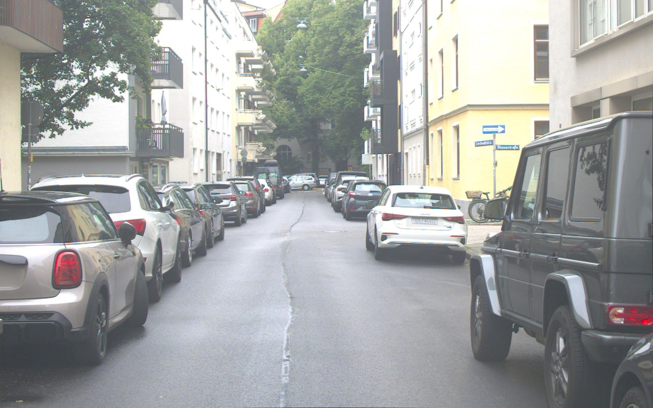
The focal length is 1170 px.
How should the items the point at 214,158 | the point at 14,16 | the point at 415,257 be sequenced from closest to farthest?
the point at 14,16 < the point at 415,257 < the point at 214,158

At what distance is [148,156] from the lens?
4410cm

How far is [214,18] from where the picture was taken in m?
70.3

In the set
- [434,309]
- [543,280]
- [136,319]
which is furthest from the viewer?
[434,309]

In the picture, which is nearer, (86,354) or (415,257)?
(86,354)

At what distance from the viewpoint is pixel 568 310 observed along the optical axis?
25.7 ft

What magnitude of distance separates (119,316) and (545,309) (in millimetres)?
3359

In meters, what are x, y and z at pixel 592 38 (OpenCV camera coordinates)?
(5.40, -3.22, 23.46)

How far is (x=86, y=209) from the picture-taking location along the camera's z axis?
1010 centimetres

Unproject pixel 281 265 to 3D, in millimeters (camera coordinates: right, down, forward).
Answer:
(-751, 1137, 20232)

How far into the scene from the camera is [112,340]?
9.75 meters

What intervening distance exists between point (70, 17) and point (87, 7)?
1705mm

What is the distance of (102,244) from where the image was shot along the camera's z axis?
10096mm

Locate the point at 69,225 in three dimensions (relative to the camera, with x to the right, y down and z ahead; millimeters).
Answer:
(-2078, 207, 9491)

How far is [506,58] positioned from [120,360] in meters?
31.8

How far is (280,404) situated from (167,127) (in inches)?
1705

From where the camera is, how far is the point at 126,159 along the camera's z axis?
136 feet

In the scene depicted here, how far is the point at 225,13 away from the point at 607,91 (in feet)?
190

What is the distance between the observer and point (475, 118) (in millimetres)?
41027

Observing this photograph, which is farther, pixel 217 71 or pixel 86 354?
pixel 217 71

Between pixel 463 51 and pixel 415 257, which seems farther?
pixel 463 51

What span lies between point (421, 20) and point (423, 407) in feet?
177

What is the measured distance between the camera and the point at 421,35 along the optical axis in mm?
60964
